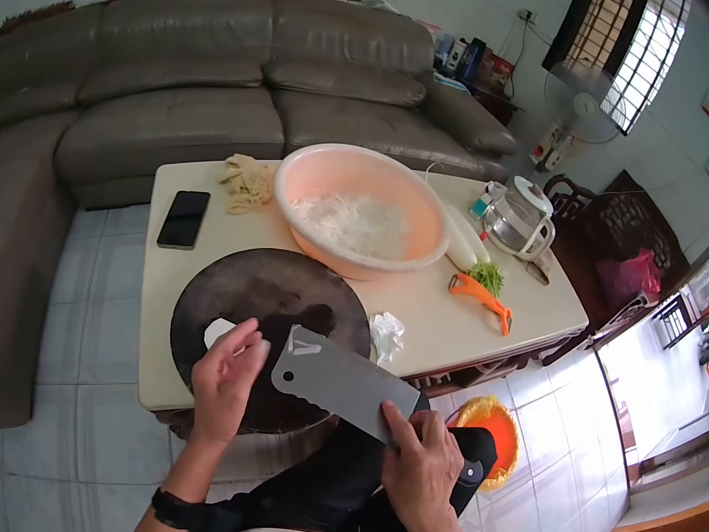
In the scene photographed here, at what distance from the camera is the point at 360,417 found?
329 millimetres

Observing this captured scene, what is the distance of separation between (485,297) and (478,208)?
35.4cm

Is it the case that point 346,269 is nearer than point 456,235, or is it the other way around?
point 346,269

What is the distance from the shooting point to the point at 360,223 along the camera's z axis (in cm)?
71.3

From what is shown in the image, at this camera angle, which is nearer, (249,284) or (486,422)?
(249,284)

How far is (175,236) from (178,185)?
157 millimetres

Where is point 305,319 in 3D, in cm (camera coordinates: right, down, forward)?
(-7.7, 8.4, 51.3)

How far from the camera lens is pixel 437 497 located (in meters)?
0.261

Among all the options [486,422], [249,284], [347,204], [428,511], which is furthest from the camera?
[486,422]

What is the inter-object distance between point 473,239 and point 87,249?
1343mm

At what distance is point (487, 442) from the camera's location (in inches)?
19.45

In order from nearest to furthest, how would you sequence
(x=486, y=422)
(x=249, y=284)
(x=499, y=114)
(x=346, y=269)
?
(x=249, y=284) → (x=346, y=269) → (x=486, y=422) → (x=499, y=114)

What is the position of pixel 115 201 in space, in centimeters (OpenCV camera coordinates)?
(-89.6, -28.0, 101.1)

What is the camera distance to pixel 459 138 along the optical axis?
139.7 centimetres

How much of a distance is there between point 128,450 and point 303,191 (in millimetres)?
848

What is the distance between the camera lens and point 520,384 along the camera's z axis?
127.4 centimetres

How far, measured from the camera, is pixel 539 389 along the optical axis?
1.289 meters

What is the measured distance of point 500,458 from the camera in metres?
0.776

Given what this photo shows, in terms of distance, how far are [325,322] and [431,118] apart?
1318 mm

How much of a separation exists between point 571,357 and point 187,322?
1.974m

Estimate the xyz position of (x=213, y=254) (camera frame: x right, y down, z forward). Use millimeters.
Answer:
(-252, -25, 556)

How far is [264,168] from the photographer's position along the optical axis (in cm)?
72.1
